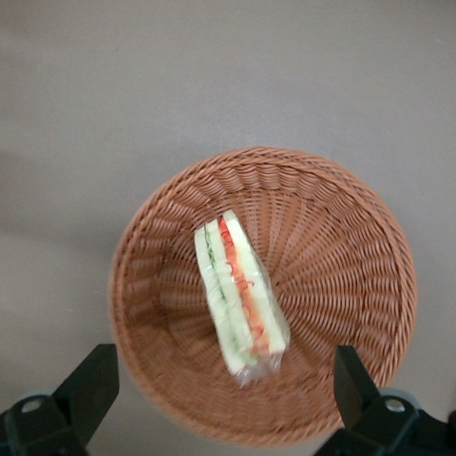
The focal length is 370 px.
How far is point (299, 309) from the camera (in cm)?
39.4
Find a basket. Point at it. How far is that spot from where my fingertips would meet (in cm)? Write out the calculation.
Where the fingertips would meet: pixel (228, 351), depth ≈ 16.3 cm
Basket: pixel (331, 246), depth ≈ 38.8 cm
Ahead = object depth − fingertip depth = 38.8 − 16.3 = 22.5 cm
Right of the fingertips ≈ 9.1 cm
Down from the fingertips ≈ -3.8 cm
Total distance = √(ahead² + right² + down²) = √(22.5² + 9.1² + (-3.8)²) = 24.6 cm
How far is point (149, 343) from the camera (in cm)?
37.4
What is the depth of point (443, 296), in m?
0.41
